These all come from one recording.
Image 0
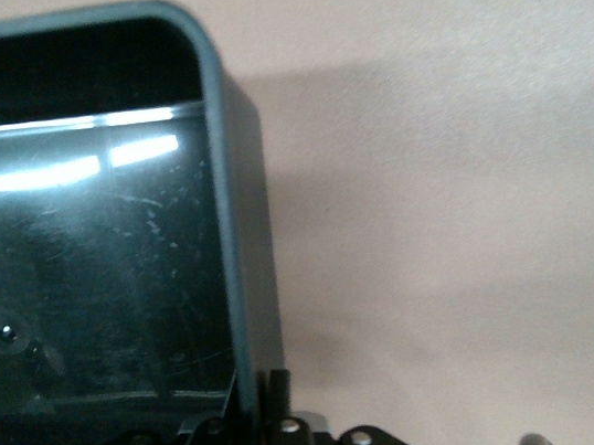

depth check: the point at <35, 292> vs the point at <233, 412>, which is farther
The point at <35, 292> sits farther back.
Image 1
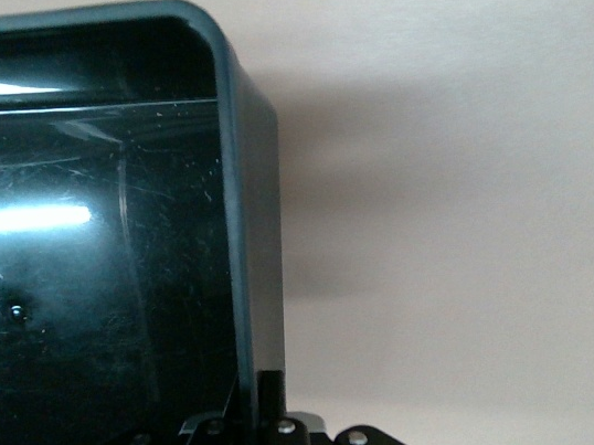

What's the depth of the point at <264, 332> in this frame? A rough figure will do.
Somewhere near 0.13 m.
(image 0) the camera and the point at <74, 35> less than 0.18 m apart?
Yes.
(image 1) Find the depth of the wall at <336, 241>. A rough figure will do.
Depth: 0.29 m.
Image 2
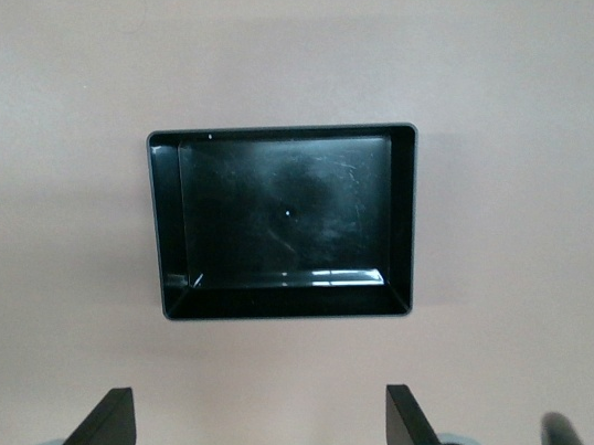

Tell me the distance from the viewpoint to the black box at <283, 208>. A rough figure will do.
Approximately 0.62 m.
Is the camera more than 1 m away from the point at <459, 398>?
No.
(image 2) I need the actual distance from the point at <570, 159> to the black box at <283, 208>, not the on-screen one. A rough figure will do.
It comes to 0.41 m.
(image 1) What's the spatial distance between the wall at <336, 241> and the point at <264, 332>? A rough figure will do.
Around 0.17 m, point to point.
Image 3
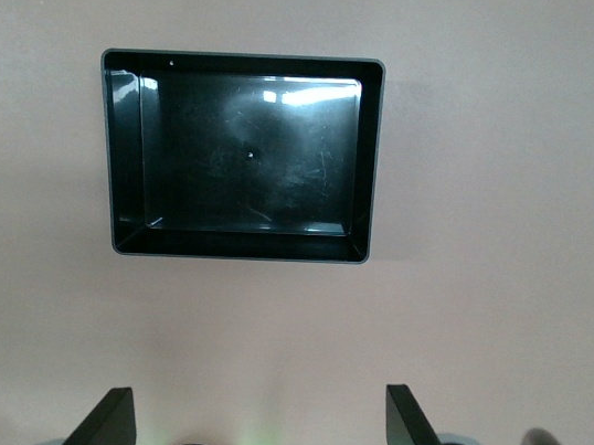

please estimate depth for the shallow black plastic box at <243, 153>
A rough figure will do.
Roughly 0.61 m from the viewpoint.
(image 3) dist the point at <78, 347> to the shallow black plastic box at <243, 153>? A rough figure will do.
Just about 0.41 m.
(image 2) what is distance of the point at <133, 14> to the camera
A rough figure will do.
0.58 m, roughly.
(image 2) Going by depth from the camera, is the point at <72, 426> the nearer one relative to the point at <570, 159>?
No.
